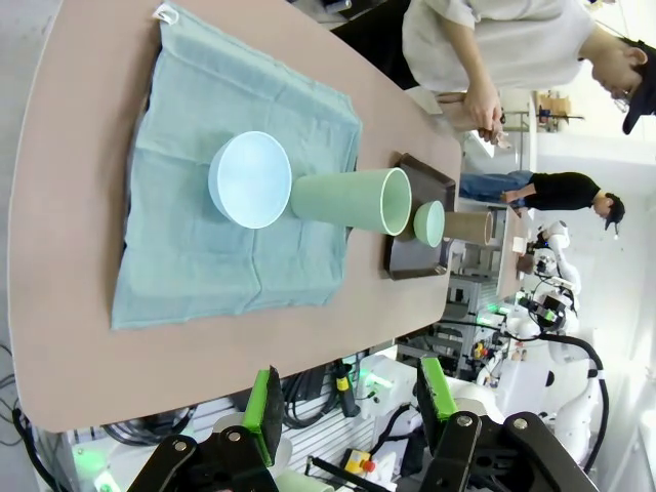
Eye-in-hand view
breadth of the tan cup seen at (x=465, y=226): 0.077 metres
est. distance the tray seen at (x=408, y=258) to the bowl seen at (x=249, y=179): 0.589 metres
